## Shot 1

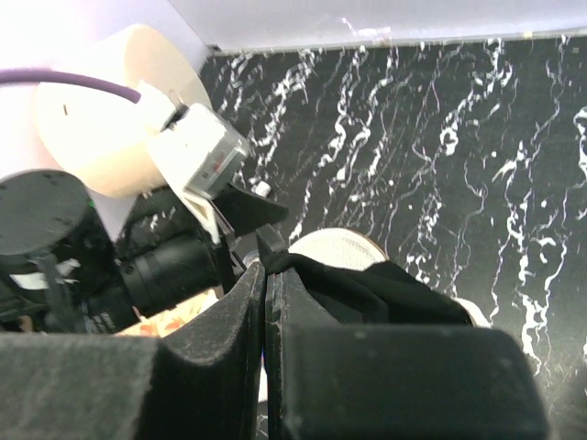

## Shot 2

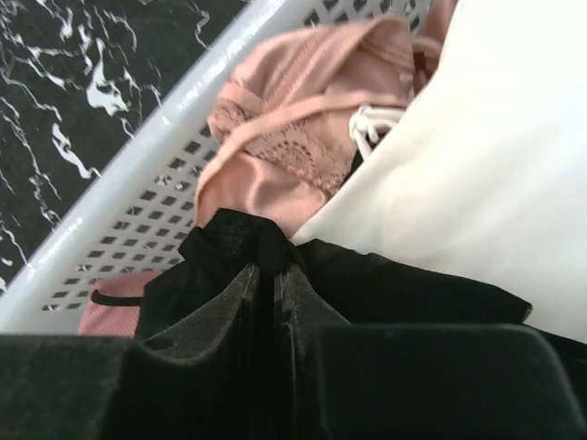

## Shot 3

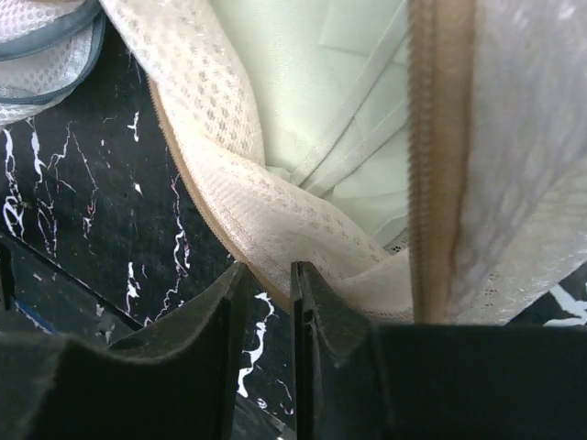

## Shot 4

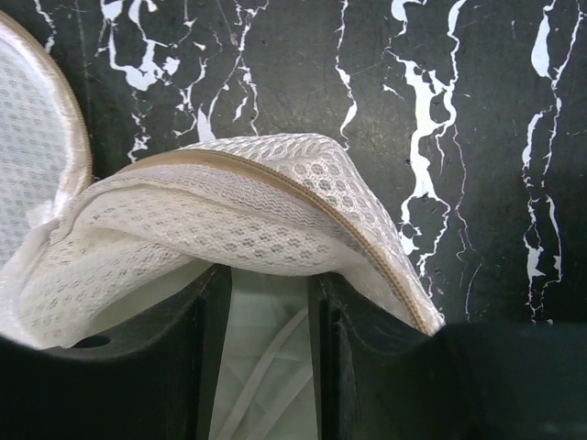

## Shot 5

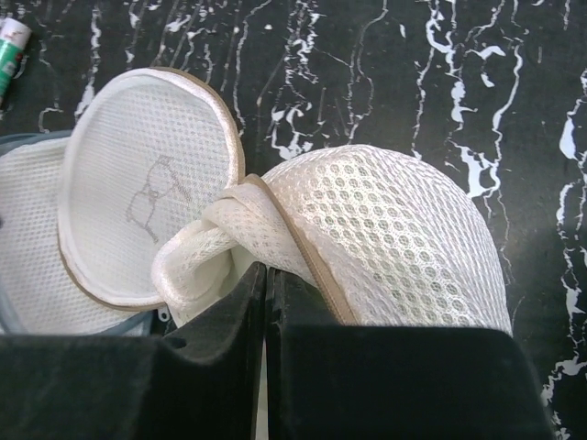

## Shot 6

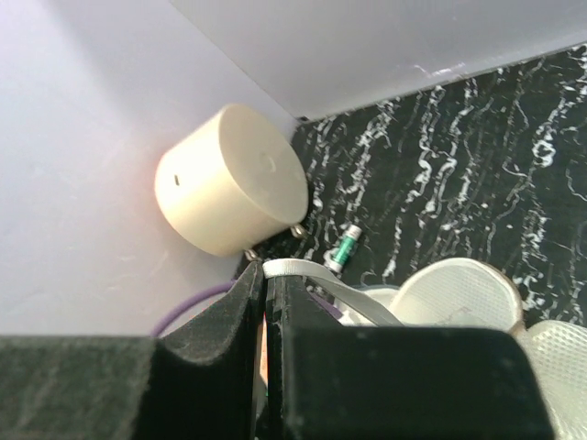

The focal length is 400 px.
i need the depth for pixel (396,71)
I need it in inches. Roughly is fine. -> ~30 inches
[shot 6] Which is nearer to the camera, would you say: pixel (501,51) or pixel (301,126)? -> Pixel (501,51)
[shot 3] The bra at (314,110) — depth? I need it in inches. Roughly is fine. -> ~6 inches
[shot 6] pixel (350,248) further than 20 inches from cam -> Yes
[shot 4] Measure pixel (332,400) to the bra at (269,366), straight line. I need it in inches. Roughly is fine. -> ~3 inches
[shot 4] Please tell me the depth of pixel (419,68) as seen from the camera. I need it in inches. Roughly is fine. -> ~7 inches
